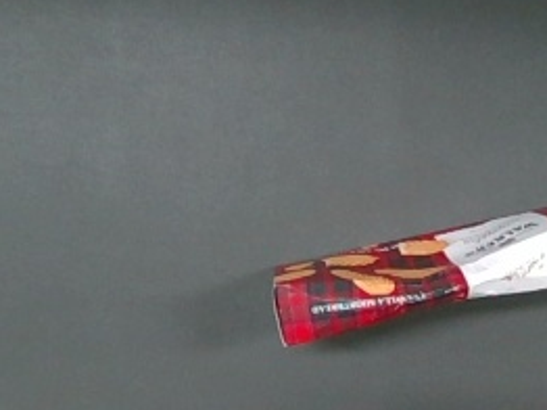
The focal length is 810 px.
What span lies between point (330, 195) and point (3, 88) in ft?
0.857

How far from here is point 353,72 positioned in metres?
0.611

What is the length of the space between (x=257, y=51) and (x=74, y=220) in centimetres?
18.9

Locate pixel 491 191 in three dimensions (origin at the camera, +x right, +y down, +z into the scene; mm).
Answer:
(164, -10, 606)

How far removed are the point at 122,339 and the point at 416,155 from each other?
0.868 ft

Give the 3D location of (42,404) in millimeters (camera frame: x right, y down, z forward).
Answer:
(-179, 155, 626)

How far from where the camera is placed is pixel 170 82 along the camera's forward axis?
619 millimetres

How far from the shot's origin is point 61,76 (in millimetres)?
624

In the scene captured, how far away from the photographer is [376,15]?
61.0 cm

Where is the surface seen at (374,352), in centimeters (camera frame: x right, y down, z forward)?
(7.8, 11.3, 61.1)

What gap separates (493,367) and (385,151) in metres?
0.183

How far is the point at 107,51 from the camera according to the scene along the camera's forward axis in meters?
0.622

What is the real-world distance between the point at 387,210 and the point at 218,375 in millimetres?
181

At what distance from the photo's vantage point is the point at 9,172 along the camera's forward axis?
627 millimetres

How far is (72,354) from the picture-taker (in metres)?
0.625

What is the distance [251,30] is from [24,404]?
1.102ft

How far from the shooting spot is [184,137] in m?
0.619

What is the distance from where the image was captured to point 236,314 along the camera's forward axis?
0.617 meters
